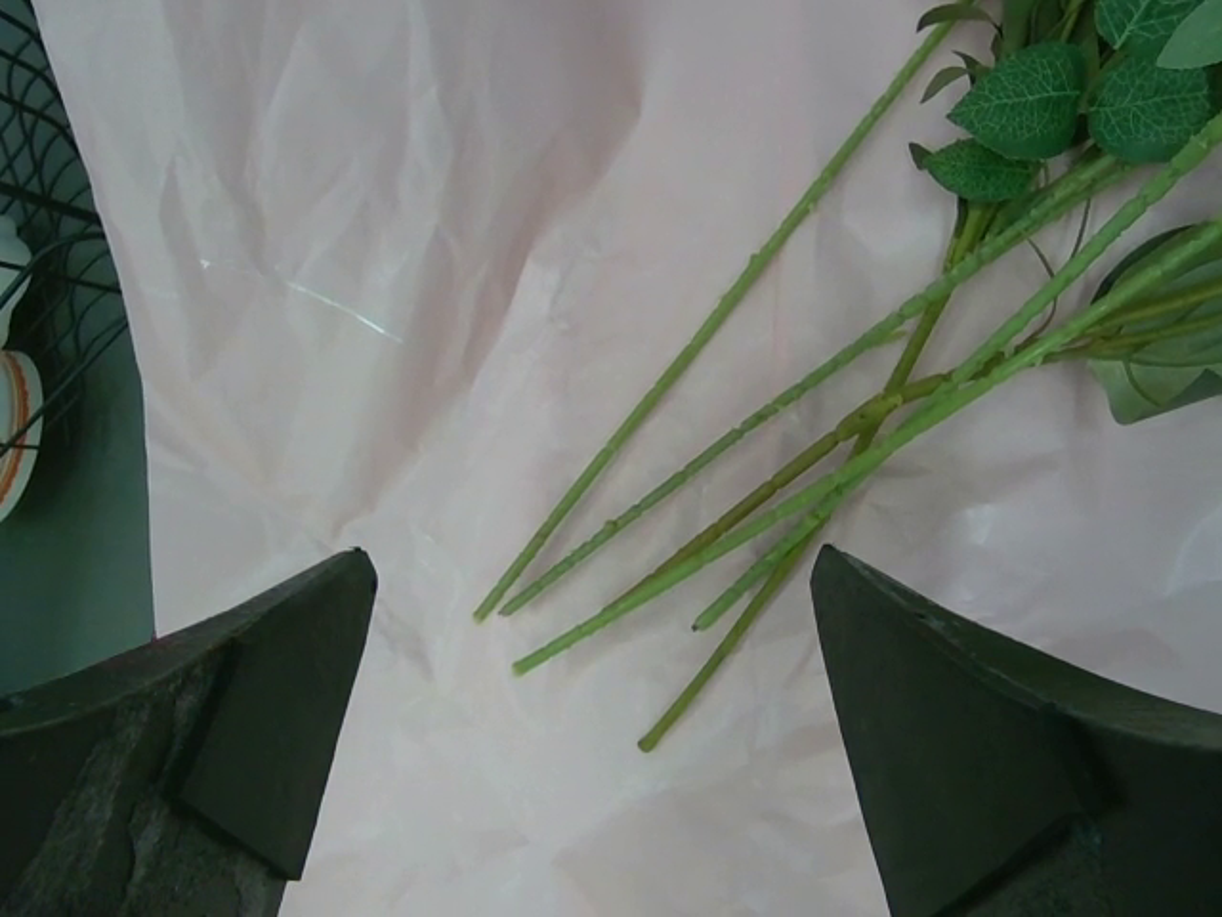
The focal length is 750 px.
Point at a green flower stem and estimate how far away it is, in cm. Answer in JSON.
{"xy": [1093, 176], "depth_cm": 22.0}
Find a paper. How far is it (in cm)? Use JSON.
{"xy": [417, 234], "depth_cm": 29.4}
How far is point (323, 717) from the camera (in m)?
0.123
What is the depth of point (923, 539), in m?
0.248
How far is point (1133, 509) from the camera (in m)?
0.225
